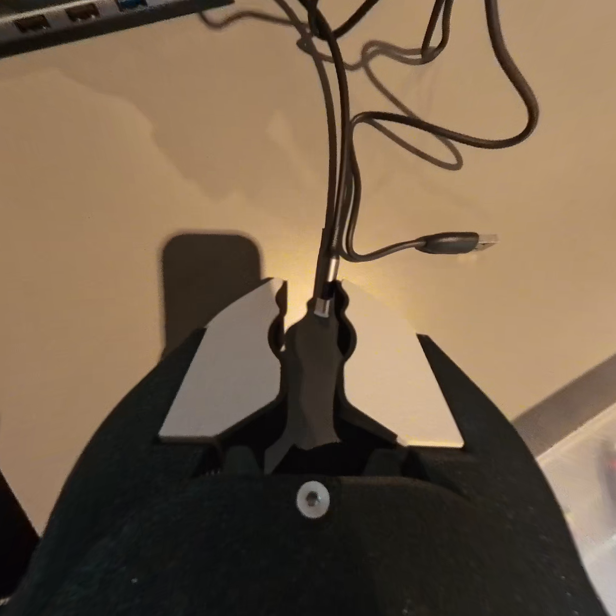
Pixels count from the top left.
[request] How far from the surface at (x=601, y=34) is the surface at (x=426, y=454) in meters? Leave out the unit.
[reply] 0.269
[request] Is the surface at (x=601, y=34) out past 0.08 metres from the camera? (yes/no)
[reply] Yes.
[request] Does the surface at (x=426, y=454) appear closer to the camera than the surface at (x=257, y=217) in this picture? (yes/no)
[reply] Yes.
